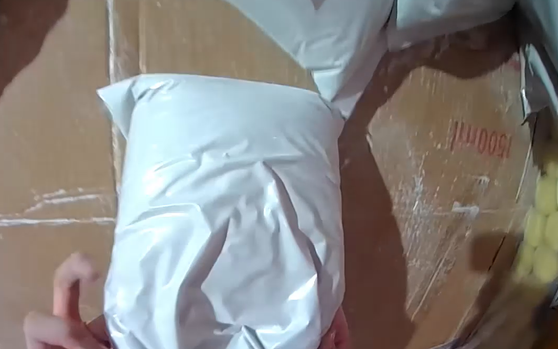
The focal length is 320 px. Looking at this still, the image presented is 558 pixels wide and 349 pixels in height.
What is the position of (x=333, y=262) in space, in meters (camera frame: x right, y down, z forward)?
(0.031, 0.046, 0.169)

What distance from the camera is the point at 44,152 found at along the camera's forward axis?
18.2 centimetres

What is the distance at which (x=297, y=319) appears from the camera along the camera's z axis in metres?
0.154

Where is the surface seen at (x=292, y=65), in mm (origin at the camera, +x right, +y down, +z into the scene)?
(12, -76, 221)

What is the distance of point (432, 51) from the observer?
24.9 cm

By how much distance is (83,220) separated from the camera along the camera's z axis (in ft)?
0.672

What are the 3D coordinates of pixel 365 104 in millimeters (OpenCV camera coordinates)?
(71, -56, 247)

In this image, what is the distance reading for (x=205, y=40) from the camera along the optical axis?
19.8cm

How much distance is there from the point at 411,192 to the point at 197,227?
224 millimetres

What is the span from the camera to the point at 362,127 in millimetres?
253

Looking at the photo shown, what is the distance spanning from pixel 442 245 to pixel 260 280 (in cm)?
27.6

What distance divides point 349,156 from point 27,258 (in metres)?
0.271

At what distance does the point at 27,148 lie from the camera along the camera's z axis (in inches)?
6.91

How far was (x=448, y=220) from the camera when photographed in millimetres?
321

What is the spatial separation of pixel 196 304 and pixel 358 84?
0.177 metres

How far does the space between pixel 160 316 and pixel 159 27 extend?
17.3 cm

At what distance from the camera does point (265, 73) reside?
0.216 m
